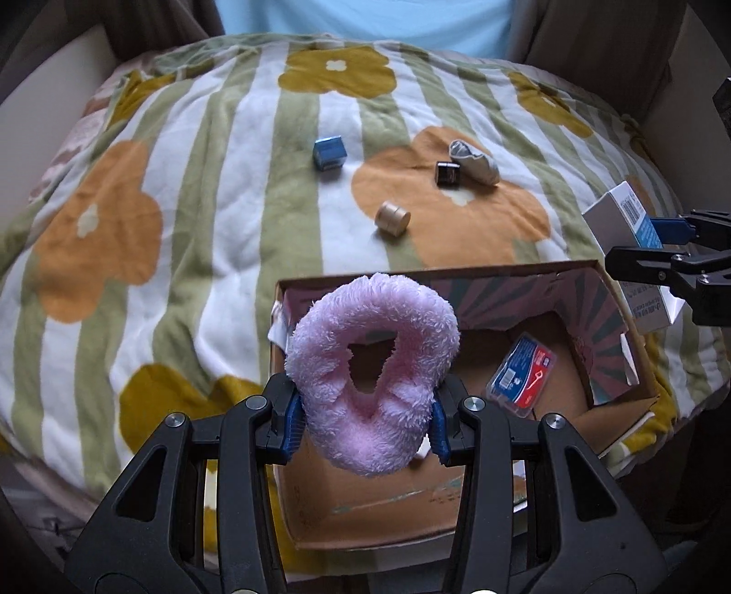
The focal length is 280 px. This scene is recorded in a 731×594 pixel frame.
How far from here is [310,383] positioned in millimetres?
94

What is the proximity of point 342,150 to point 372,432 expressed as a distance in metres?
0.342

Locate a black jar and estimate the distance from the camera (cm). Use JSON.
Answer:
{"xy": [448, 174], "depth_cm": 34.3}

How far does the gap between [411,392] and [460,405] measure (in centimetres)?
1.8

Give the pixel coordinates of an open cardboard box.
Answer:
[608,288]

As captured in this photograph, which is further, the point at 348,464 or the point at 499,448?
the point at 348,464

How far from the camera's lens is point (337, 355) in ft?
0.323

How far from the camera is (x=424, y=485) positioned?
205mm

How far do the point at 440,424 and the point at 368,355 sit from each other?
0.185 m

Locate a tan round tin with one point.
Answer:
[392,220]

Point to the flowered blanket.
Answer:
[206, 206]

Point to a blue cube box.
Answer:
[329, 153]

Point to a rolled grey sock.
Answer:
(475, 162)

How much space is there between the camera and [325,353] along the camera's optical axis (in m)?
0.096

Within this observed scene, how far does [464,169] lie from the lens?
0.346m

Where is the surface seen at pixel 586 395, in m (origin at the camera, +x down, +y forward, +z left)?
(0.115, 0.245, -0.271)

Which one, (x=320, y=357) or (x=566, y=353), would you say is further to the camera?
(x=566, y=353)

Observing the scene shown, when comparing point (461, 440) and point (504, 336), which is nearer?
point (461, 440)

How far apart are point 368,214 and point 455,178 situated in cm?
13.9

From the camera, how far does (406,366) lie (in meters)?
0.098

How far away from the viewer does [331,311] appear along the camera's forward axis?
3.80 inches

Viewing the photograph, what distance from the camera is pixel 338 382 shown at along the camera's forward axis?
99 millimetres

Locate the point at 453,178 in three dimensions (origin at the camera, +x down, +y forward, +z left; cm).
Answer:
(-16.7, 34.6, -12.4)
